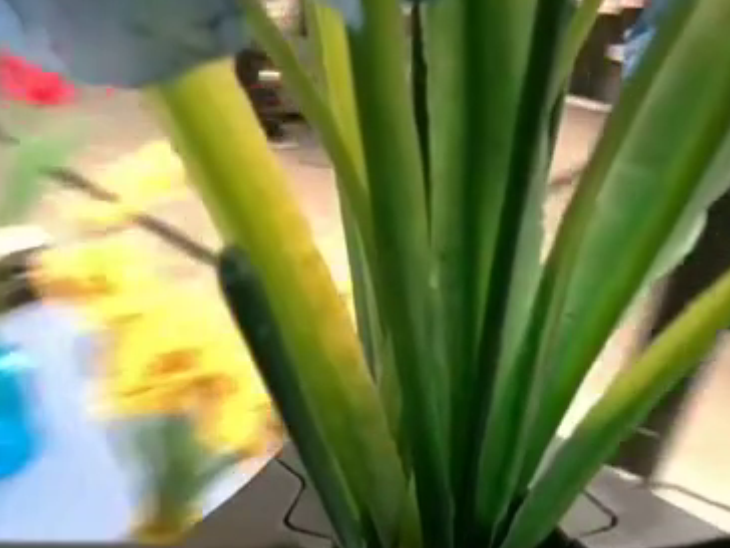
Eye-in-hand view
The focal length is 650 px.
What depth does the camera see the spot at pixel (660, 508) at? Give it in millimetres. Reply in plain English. The depth is 65mm.
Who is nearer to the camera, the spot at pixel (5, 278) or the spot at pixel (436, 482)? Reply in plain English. The spot at pixel (436, 482) is closer to the camera.
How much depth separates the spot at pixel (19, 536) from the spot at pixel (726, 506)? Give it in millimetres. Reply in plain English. Close to 1208mm.
